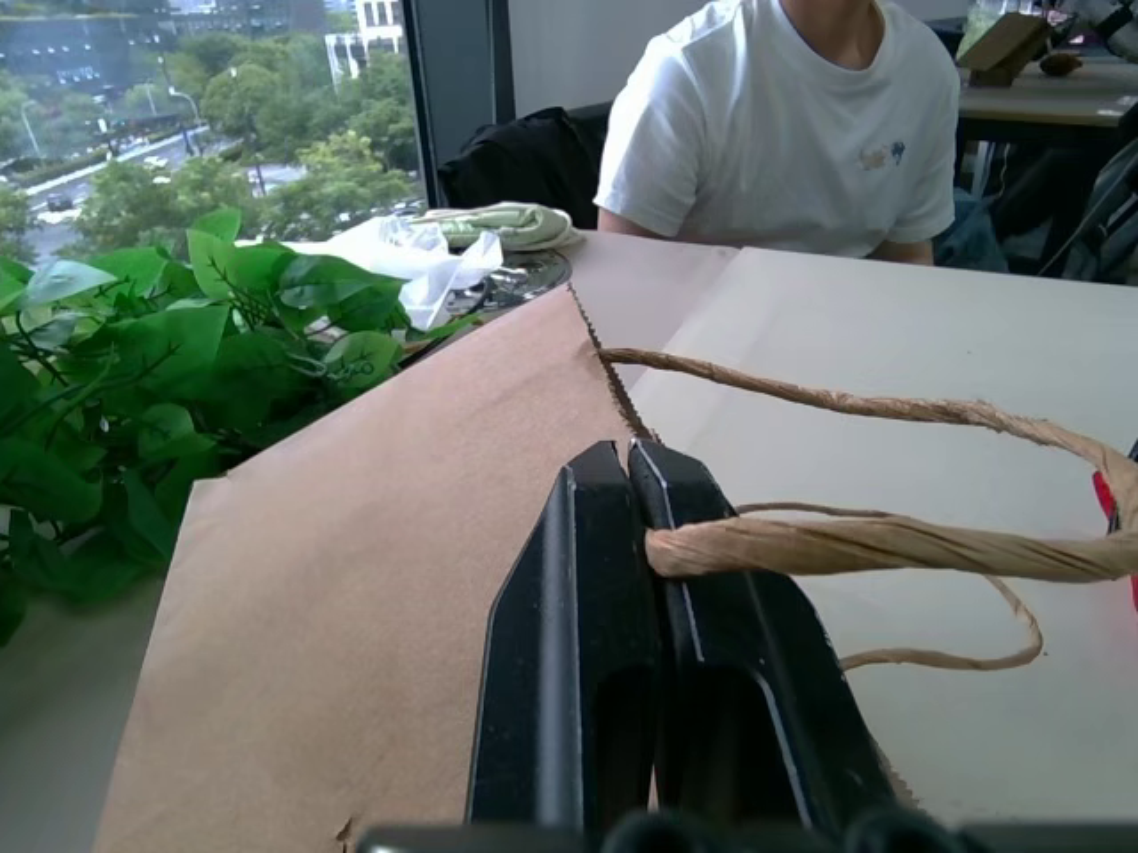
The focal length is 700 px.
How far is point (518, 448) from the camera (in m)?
0.135
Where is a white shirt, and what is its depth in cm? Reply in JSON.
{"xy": [783, 125], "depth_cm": 83.5}
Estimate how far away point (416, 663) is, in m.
0.114
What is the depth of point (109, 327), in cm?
34.2
